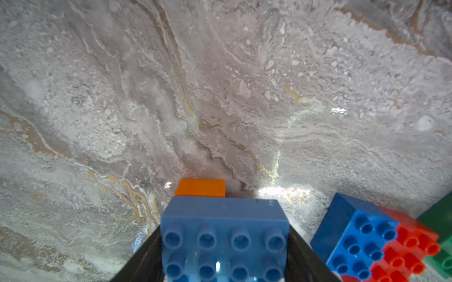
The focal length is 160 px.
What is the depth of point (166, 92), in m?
0.10
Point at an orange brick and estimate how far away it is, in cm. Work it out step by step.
Pixel: (192, 187)
Opposite edges: (177, 186), (225, 188)
Span in pixels = sqrt((225 - 177)^2 + (188 - 186)^2) = 48 px
True span: about 3.1 cm
Distance from the camera = focal length * true span / span in pixels = 160 * 3.1 / 48 = 10.3 cm
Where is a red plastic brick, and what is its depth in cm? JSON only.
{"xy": [407, 251], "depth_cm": 10.8}
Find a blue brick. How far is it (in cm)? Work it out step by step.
Pixel: (209, 228)
Opposite edges: (162, 239), (287, 239)
Span in pixels = 287 - 162 = 125 px
True span: about 5.9 cm
Distance from the camera = focal length * true span / span in pixels = 160 * 5.9 / 125 = 7.6 cm
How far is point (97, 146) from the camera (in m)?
0.11
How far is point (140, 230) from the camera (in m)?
0.13
